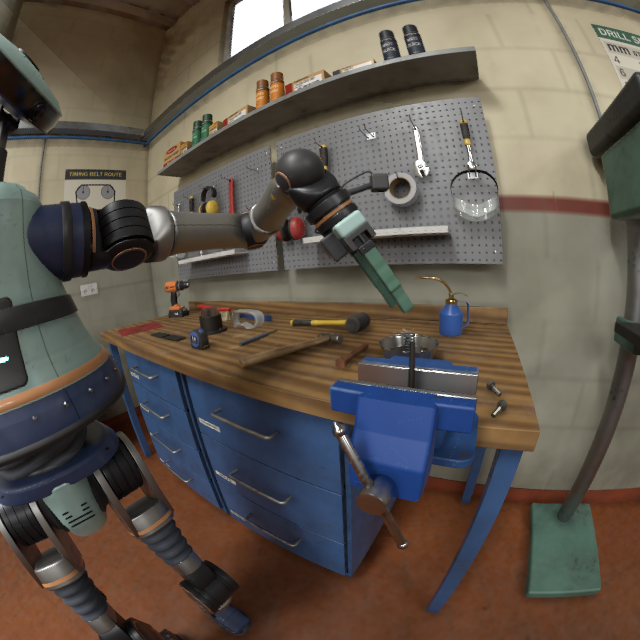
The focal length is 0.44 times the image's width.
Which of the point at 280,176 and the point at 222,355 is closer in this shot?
the point at 280,176

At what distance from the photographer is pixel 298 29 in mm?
909

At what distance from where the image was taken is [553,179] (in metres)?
0.662

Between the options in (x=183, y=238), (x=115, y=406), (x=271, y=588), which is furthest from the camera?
(x=115, y=406)

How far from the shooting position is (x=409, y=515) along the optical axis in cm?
103.6

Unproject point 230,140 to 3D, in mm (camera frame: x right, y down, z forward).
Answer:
(-484, -972, 1254)

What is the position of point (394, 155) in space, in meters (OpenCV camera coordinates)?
(0.273, -0.602, 0.884)

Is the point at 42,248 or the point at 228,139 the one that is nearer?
the point at 42,248

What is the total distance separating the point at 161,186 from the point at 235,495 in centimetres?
219.3

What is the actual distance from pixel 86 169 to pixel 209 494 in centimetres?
241.1

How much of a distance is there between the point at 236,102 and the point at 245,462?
184.0 cm

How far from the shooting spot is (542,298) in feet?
2.587

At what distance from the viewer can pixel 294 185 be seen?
0.331 metres

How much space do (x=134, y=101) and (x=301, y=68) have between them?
183.3 cm

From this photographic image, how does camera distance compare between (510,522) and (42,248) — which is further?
(510,522)

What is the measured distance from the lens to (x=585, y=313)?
2.292 feet

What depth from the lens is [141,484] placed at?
434 millimetres

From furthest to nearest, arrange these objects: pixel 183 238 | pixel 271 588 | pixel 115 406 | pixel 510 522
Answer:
1. pixel 115 406
2. pixel 510 522
3. pixel 271 588
4. pixel 183 238

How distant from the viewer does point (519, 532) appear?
75.4 cm

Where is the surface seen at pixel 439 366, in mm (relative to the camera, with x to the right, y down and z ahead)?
(135, 53, 296)

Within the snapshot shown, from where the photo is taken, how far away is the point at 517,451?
1.175 feet

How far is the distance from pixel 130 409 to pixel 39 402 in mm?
1568

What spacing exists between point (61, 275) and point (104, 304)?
200.7 cm
